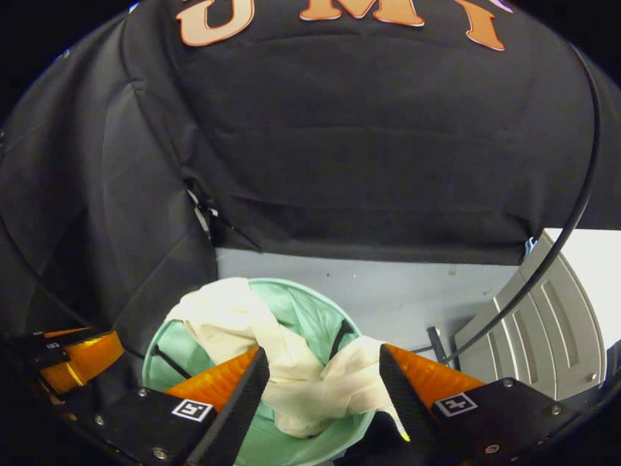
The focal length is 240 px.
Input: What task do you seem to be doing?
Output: Handling cloth in a laundry basket
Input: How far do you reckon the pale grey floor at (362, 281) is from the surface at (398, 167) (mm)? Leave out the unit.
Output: 556
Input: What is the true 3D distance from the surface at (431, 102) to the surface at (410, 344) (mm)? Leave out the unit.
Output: 953
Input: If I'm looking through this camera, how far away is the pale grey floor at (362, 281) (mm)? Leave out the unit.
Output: 990
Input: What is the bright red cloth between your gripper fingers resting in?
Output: The cloth is cream, not red; it's in a green basket.
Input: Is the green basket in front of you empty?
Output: No, there is cloth in it.
